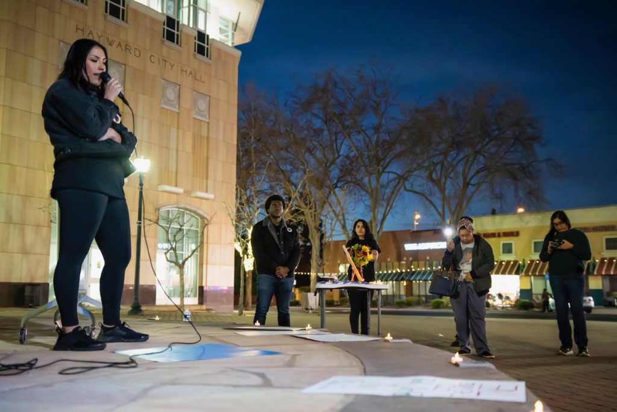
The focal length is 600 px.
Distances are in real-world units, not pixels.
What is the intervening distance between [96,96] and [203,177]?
26.2 m

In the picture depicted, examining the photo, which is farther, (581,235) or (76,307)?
(581,235)

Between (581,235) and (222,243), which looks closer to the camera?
(581,235)

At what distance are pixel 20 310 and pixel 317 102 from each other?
67.0ft

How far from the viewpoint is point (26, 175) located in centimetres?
2247

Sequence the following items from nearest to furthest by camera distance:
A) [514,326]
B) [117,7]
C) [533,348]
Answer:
[533,348] < [514,326] < [117,7]

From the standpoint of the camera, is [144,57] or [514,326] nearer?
[514,326]

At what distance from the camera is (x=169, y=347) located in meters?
4.11

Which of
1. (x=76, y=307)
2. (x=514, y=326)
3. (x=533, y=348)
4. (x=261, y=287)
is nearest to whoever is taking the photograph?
(x=76, y=307)

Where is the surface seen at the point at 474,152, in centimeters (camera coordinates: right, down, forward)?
(950, -307, 3412)

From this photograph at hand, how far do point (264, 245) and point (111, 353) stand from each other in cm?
389

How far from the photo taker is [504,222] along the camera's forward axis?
166 feet

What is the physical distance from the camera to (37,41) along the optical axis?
23219 millimetres

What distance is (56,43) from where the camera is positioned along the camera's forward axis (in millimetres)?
23953

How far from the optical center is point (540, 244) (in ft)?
159

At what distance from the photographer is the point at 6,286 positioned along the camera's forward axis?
2162cm

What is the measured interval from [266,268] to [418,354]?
3796 millimetres

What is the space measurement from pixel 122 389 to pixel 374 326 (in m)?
13.8

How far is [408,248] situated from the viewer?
179 feet

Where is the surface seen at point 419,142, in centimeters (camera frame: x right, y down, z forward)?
(618, -352, 3312)

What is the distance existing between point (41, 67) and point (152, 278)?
9.97 meters

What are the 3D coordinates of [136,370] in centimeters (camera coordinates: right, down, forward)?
(-92, 88, 319)

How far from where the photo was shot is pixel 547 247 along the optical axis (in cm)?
834
